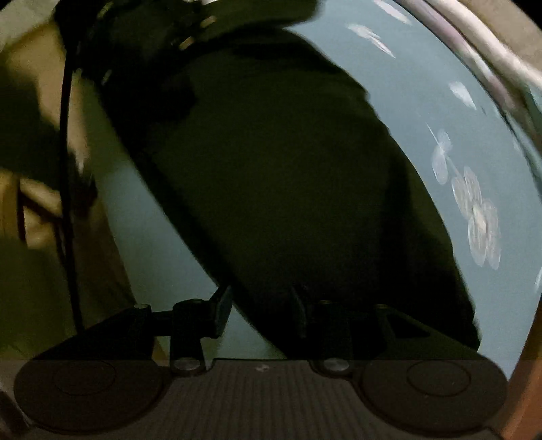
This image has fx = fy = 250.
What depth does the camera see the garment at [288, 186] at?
The depth is 7.2 inches.
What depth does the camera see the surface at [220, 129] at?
The depth is 7.9 inches.
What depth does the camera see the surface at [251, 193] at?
The depth is 7.1 inches.
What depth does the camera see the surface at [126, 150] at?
The depth is 7.6 inches.
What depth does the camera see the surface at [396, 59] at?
The depth is 13.8 inches.
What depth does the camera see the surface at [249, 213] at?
The depth is 6.9 inches.
